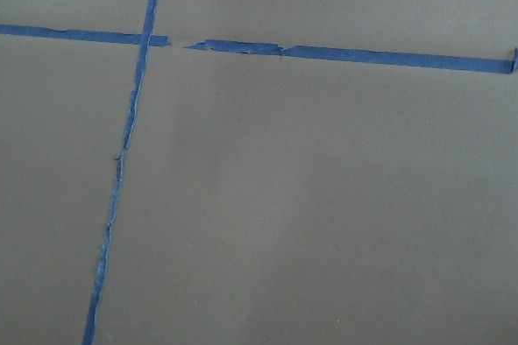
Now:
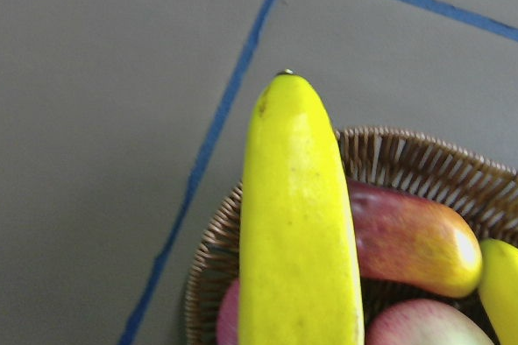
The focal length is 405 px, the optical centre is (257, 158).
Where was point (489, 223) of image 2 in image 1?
out of view
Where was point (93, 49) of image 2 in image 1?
[447, 231]
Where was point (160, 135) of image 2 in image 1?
out of view
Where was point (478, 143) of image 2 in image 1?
out of view
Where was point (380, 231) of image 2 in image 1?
out of view
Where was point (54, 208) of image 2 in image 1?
out of view
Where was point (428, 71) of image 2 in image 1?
out of view
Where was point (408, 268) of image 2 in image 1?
out of view
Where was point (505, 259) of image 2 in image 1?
out of view
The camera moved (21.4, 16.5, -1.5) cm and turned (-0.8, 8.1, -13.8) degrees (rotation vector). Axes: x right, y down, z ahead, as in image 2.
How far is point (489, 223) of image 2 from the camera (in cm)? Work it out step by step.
Same point in image 1: out of view, so can't triangulate
Estimated depth ~ 27.5 cm
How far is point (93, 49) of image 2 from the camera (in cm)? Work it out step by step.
Same point in image 1: (447, 231)
Lens distortion: small
Without the rotation = (447, 231) rotated by (0.8, -8.1, 13.8) degrees = (361, 256)
Parallax in x = 361 - 93 = 268 px
Pixels from centre = 361 - 257 = 104 px
Depth = (focal length * move right - pixels from centre * move ahead) / parallax = (405 * 21.4 - 104 * (-1.5)) / 268 = (8667 - (-156)) / 268 = 8823 / 268 = 32.9 cm
